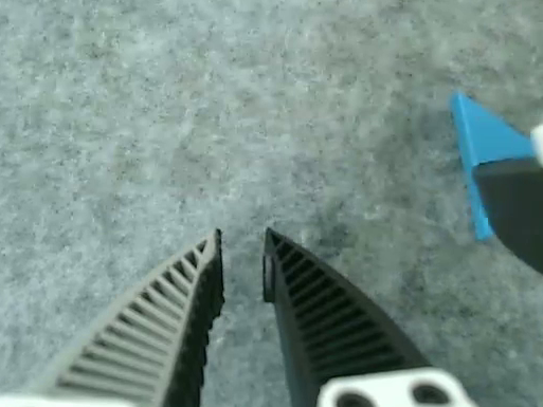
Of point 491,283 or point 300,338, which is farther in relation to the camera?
point 491,283

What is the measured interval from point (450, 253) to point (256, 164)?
64mm

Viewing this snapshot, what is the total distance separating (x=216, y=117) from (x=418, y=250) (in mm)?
74

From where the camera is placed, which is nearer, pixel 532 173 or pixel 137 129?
pixel 532 173

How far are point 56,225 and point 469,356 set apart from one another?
0.417ft

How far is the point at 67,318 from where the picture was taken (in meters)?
0.142

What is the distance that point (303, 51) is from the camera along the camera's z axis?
0.504ft

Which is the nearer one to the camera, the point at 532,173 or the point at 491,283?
the point at 532,173

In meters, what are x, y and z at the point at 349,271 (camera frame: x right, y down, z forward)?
(0.023, 0.020, 0.145)

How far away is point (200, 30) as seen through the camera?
6.07 inches

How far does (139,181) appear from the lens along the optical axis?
0.147 m

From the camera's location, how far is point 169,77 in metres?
0.152

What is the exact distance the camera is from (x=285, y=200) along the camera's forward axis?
0.482ft

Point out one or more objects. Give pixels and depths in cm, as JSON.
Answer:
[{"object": "triangle", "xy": [483, 142], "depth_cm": 14.4}]

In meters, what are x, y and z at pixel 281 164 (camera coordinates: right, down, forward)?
(0.003, -0.012, 0.148)

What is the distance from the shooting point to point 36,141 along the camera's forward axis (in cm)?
14.8

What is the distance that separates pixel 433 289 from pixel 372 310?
0.178 ft

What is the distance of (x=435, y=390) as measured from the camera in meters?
0.077
